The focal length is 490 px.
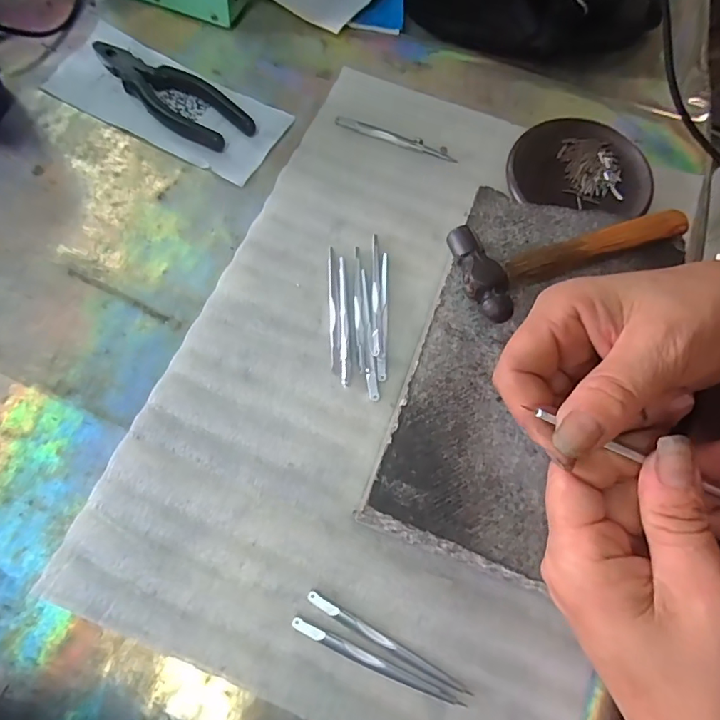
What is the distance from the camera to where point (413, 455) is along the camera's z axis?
272 mm

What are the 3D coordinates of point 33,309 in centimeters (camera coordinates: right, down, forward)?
(-24.1, -3.8, 35.8)

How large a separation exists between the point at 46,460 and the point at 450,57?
18.76 inches

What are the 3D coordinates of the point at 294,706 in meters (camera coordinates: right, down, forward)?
(-0.037, 0.197, 0.276)

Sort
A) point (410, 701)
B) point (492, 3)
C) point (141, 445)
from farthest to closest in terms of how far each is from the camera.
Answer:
1. point (492, 3)
2. point (141, 445)
3. point (410, 701)

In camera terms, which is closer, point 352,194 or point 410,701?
point 410,701

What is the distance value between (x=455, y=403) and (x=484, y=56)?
0.37m

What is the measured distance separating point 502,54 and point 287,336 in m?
0.35

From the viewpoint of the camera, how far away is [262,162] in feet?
1.34

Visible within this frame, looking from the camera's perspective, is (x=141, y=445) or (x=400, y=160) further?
(x=400, y=160)

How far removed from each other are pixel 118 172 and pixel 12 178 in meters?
0.08

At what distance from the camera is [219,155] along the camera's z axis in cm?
40.9

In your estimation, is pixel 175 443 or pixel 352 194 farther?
pixel 352 194

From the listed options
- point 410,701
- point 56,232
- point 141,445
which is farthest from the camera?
point 56,232

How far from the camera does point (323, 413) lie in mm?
333

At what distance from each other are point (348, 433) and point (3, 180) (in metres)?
0.35

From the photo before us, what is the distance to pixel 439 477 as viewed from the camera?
0.879 feet

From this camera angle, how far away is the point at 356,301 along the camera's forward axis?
14.15 inches

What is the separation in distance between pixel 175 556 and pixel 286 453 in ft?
0.30

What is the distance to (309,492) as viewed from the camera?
0.32 meters

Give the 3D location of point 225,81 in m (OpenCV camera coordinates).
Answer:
(-0.122, -0.252, 0.441)

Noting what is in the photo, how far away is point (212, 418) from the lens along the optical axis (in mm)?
330

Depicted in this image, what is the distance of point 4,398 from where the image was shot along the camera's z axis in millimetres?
333
